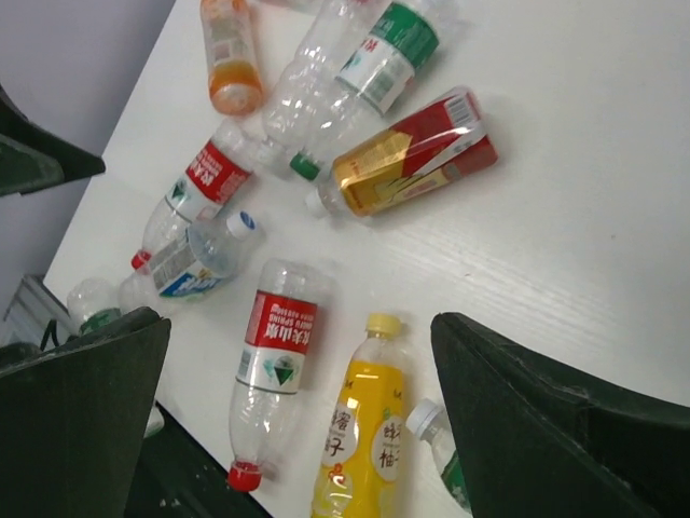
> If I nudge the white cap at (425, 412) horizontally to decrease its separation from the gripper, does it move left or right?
Left.
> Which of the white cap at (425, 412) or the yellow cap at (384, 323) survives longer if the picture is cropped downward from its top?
The white cap.
